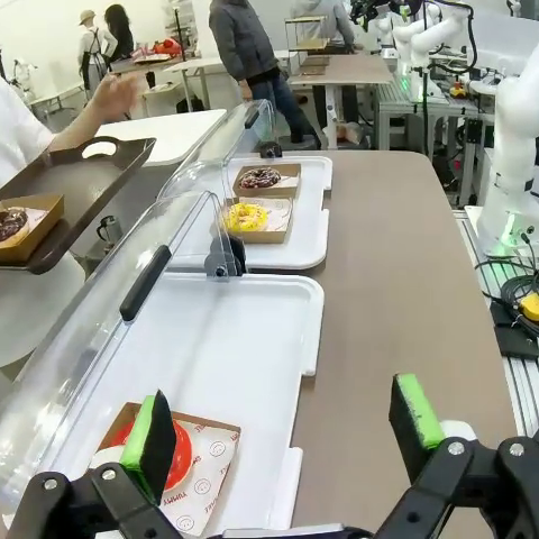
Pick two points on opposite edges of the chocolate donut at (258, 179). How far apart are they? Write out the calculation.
True span ≈ 8.7 cm
Opposite edges: (241, 177), (281, 177)
Span in pixels = 281 - 241 = 40 px
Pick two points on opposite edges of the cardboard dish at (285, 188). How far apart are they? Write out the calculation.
True span ≈ 14.7 cm
Opposite edges: (235, 181), (299, 181)
Span in pixels = 299 - 235 = 64 px
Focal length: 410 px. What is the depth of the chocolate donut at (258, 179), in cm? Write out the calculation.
Depth = focal length * true span / span in pixels = 410 * 8.7 / 40 = 89.2 cm
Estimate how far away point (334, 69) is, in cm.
226.5
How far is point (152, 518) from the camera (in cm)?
7.6
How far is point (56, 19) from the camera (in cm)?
365.4
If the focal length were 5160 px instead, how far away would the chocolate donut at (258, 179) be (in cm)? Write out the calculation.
Depth = focal length * true span / span in pixels = 5160 * 8.7 / 40 = 1122.3 cm
